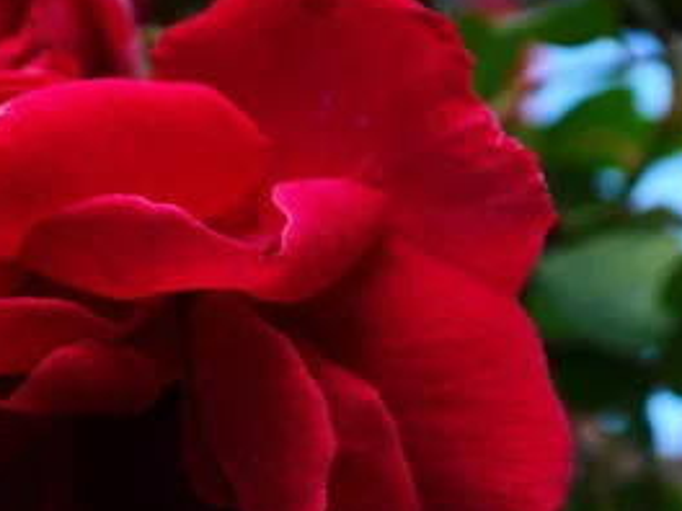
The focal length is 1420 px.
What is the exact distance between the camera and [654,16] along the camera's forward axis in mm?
265

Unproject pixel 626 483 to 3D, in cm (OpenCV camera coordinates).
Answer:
(6, 5, 32)

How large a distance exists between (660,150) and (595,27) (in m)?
0.03

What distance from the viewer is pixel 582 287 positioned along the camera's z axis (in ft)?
0.96

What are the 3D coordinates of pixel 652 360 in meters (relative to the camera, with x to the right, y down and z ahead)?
(0.06, 0.02, 0.29)

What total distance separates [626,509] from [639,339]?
48mm

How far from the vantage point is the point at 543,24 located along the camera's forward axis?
0.28 m

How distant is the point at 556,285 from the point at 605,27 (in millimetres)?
51

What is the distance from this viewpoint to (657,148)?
29 cm

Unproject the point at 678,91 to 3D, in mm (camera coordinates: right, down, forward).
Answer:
(64, -31, 280)

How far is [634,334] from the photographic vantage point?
0.96ft

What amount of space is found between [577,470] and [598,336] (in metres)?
0.03

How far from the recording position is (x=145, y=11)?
26 cm

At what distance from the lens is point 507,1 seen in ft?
1.29

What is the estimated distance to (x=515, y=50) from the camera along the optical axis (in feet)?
0.93

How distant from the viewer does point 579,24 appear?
0.28 meters
